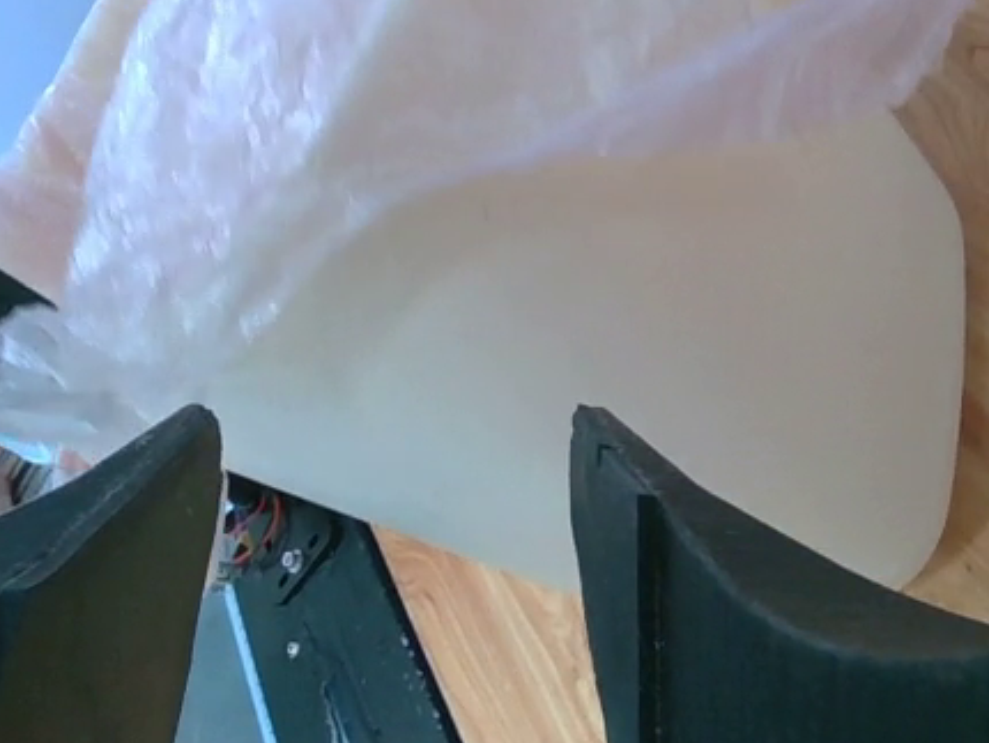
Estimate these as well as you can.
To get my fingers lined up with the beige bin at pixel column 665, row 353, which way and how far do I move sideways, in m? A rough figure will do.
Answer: Just about 0.09 metres to the right.
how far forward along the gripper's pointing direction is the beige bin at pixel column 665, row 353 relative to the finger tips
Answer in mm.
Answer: About 133 millimetres along the axis.
